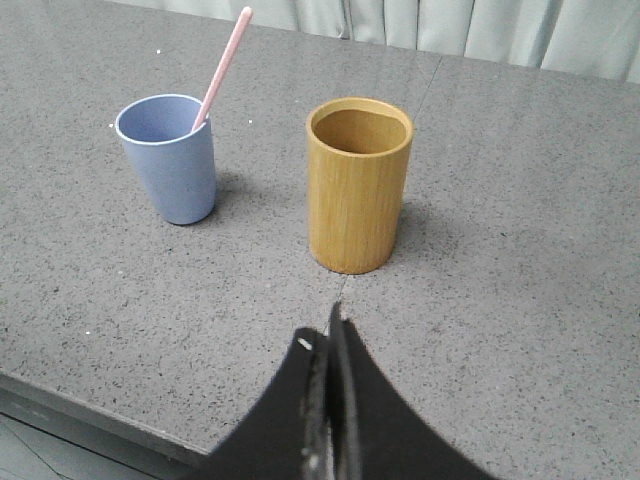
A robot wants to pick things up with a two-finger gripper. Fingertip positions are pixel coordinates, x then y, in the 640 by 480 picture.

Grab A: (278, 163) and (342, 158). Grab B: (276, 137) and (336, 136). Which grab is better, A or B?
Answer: A

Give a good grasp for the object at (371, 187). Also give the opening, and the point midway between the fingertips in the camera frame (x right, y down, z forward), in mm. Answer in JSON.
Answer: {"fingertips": [[302, 154], [414, 160]], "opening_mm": 90, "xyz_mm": [33, -57, 394]}

